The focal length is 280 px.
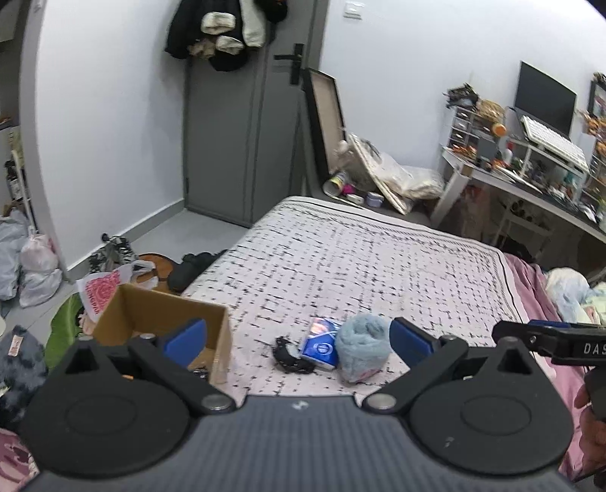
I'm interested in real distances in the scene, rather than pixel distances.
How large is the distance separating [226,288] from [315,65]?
1.13 metres

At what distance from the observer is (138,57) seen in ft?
3.08

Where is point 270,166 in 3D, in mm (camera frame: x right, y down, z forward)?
(-151, -452, 1431)

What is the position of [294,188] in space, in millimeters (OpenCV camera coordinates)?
(-28, -333, 1450)

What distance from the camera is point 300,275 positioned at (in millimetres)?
554

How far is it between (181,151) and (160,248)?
2.056ft

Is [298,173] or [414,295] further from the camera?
[298,173]

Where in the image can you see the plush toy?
(362, 350)

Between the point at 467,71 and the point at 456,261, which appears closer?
the point at 456,261

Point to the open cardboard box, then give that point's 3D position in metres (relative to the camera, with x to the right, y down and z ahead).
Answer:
[159, 322], at (-0.192, 0.096, 0.346)

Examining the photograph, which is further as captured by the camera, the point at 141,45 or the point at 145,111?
the point at 145,111

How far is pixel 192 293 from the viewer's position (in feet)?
1.50

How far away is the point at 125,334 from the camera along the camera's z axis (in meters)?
0.33

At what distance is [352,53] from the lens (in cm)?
102.5

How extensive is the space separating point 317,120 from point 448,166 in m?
0.59

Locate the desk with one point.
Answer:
(530, 182)

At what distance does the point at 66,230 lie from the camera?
0.93 m

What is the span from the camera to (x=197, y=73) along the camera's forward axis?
4.225 ft

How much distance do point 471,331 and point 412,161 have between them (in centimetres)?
95.8

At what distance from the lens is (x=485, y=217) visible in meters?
1.00
